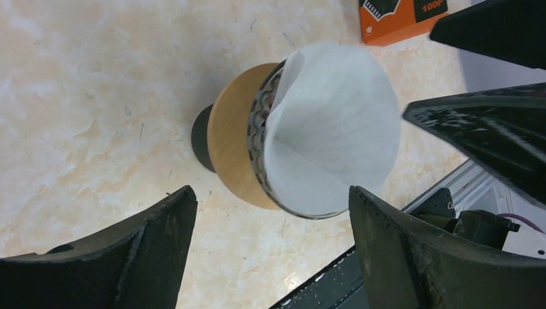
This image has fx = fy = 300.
Prompt: Estimate depth: the spot at (x=107, y=162).
A: 0.594 meters B: 0.163 meters C: 0.311 meters
Response: C

Prompt: Distance, the spot at (x=497, y=189) to the spot at (x=393, y=210)?
A: 0.723 meters B: 0.068 meters C: 0.329 meters D: 0.150 meters
Response: A

Prompt: what depth is the spot at (x=497, y=189) at
A: 0.325 meters B: 0.664 meters C: 0.465 meters
Response: B

Prompt: How far from the spot at (x=92, y=170) is the spot at (x=107, y=162) in m?
Response: 0.017 meters

Prompt: Compute the depth of the spot at (x=92, y=170) in camera coordinates.
A: 0.139 meters B: 0.667 meters C: 1.460 meters D: 0.304 meters
Response: D

Prompt: Determine whether the spot at (x=329, y=302) is positioned farther from the camera than the spot at (x=326, y=56).
A: No B: Yes
Response: B

Prompt: What's the distance to the spot at (x=393, y=210) from the camera position?
A: 0.069 meters B: 0.177 meters C: 0.282 meters D: 0.110 meters
Response: D

